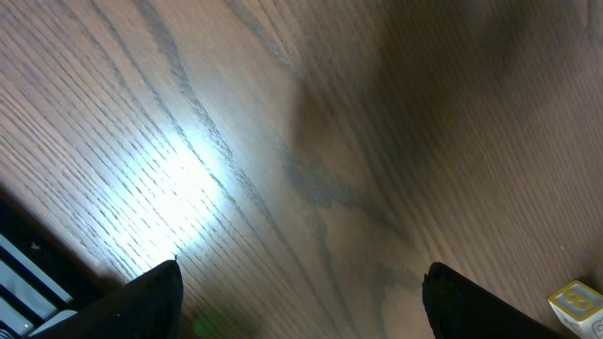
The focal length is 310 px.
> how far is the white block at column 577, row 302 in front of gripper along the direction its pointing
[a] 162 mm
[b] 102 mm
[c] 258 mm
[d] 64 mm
[b]
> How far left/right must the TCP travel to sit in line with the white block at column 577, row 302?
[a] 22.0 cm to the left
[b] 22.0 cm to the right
[b]
